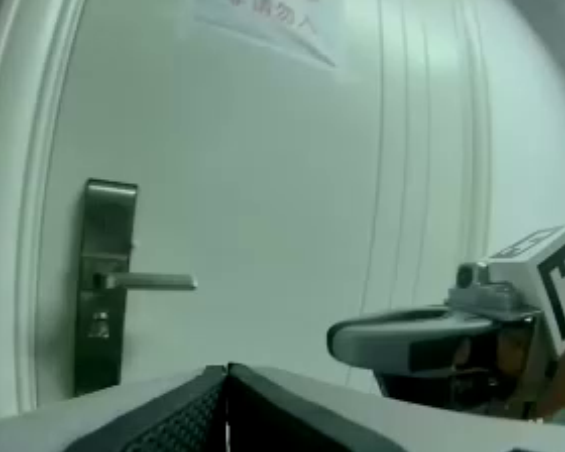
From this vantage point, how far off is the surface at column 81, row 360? I'd estimate 355 mm.
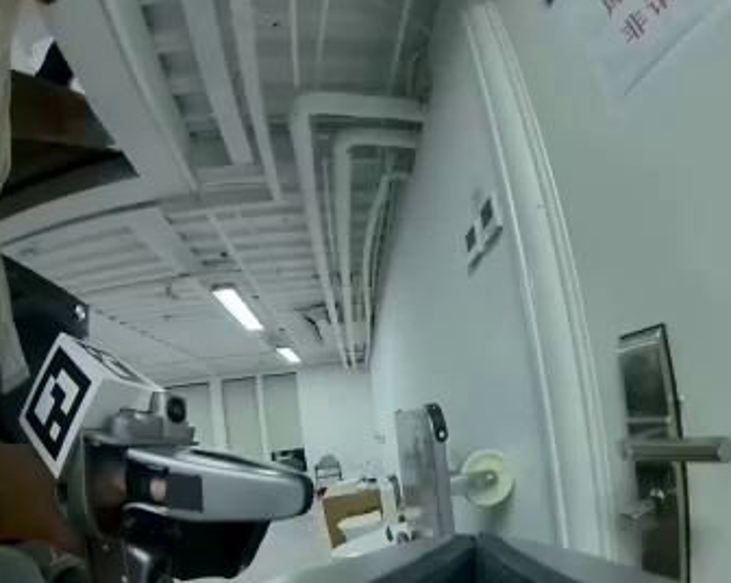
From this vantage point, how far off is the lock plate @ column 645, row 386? I'd estimate 259 mm.
